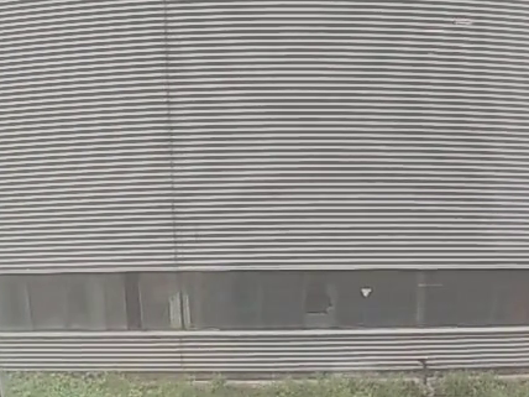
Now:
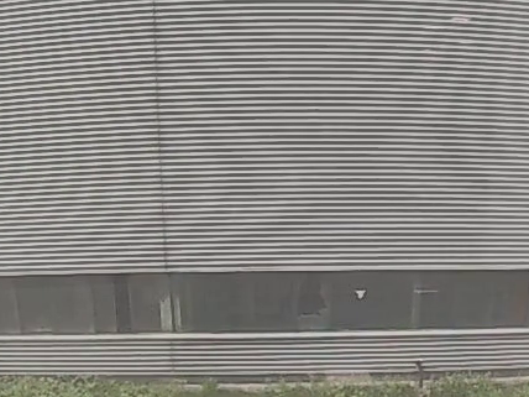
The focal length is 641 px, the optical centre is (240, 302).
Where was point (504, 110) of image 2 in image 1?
[492, 106]
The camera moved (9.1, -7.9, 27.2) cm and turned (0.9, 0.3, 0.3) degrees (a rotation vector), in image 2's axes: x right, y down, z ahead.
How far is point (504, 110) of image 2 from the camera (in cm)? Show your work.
In image 1: (492, 106)
Lens distortion: too large to triangulate
Depth ~ 65.6 cm
